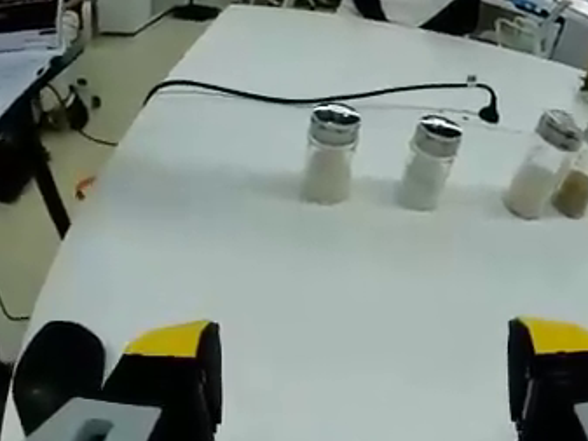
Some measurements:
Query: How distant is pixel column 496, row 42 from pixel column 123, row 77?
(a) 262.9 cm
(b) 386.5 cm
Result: (a) 262.9 cm
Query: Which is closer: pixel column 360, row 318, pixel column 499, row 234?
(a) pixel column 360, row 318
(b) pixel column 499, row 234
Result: (a) pixel column 360, row 318
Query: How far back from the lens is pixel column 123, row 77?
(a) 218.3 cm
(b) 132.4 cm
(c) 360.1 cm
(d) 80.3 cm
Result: (a) 218.3 cm
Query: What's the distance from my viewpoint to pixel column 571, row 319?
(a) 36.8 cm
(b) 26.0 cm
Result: (b) 26.0 cm
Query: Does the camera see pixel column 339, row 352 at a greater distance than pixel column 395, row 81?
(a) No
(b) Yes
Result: (a) No
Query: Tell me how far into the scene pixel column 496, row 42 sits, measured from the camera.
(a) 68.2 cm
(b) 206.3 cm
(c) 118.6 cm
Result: (b) 206.3 cm
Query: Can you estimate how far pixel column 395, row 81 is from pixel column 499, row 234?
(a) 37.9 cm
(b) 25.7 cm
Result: (a) 37.9 cm
